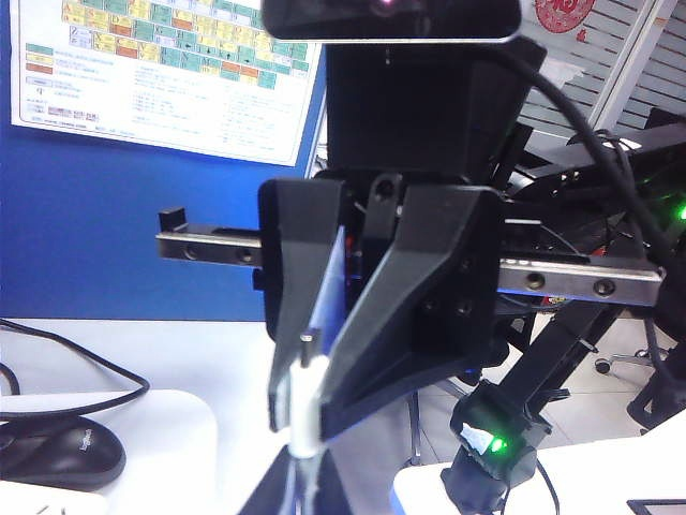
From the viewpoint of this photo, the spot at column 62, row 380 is 47.6 centimetres away.
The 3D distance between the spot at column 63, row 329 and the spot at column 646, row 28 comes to 139.4 centimetres.
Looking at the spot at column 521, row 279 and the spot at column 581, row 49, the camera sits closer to the spot at column 521, row 279.
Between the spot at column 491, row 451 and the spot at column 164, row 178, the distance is 37.9 centimetres.
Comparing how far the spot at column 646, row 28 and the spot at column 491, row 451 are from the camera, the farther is the spot at column 646, row 28.
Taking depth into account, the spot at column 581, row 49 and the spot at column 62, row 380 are 128.8 centimetres apart.
